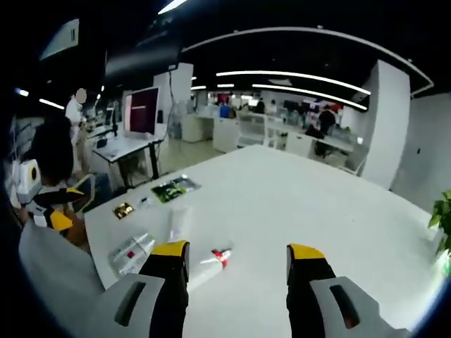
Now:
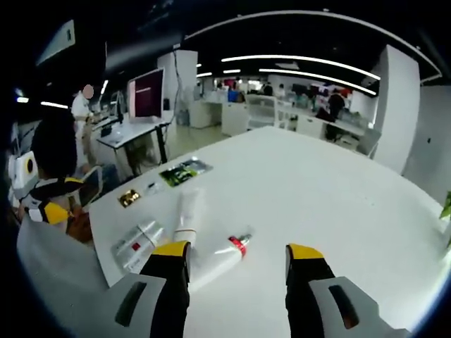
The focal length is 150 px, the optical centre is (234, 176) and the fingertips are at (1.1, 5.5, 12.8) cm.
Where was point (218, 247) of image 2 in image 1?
[203, 257]
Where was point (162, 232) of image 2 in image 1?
[154, 243]
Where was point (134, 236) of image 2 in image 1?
[129, 245]
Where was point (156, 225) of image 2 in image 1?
[148, 237]
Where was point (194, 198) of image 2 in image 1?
[183, 214]
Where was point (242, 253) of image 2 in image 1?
[223, 265]
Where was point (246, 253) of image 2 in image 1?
[227, 264]
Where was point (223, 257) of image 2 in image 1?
[206, 267]
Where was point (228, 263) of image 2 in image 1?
[210, 273]
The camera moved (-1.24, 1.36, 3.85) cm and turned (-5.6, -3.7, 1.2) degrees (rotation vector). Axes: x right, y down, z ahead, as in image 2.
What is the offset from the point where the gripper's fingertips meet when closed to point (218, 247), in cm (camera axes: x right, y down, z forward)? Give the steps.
In image 1: (203, 257)
Lens distortion: too large to triangulate
Depth by eye ≈ 22.2 cm
Right of the camera ≈ -2.7 cm
Down from the camera ≈ 11.6 cm
From the fingertips = (right, down, depth) - fingertips = (-2.7, 11.6, 22.2) - (1.1, 5.5, 12.8) = (-3.8, 6.1, 9.4) cm
Between the fingers? no
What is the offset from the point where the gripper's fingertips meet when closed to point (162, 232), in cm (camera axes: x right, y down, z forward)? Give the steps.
In image 1: (154, 243)
Lens distortion: too large to triangulate
Depth by eye ≈ 25.4 cm
Right of the camera ≈ -14.1 cm
Down from the camera ≈ 11.0 cm
From the fingertips = (right, down, depth) - fingertips = (-14.1, 11.0, 25.4) - (1.1, 5.5, 12.8) = (-15.2, 5.5, 12.6) cm
Between the fingers? no
